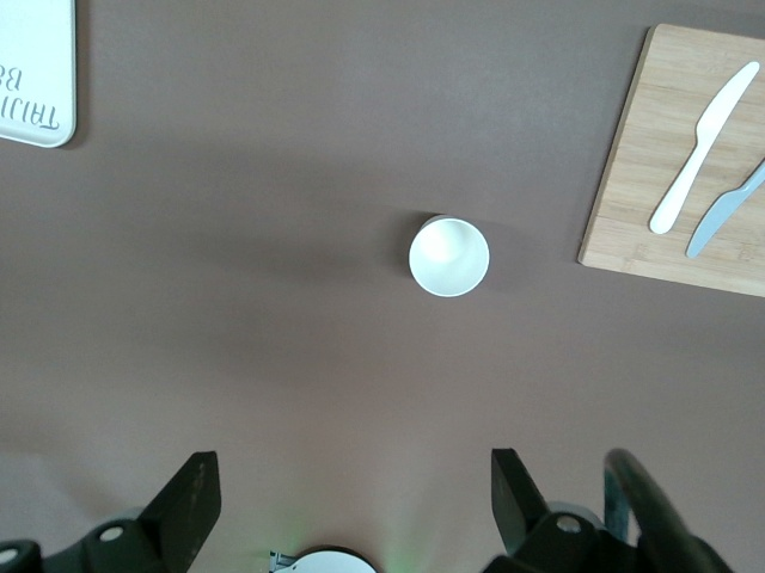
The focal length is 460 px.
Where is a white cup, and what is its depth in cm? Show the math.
Pixel: (450, 250)
Edges: (431, 293), (466, 222)
Size in the image = √((466 - 431)² + (293 - 222)²) = 79 px
Physical size ≈ 8.1 cm
Distance = focal length × physical size / size in the image = 460 × 8.1 / 79 = 47.2 cm
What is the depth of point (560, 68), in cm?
45.5
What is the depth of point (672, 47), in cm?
43.6
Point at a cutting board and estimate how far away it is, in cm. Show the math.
Pixel: (686, 65)
Edges: (671, 280), (712, 33)
Size in the image = √((712 - 671)² + (280 - 33)²) = 250 px
Physical size ≈ 24.2 cm
Distance = focal length × physical size / size in the image = 460 × 24.2 / 250 = 44.5 cm
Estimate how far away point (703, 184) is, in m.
0.471
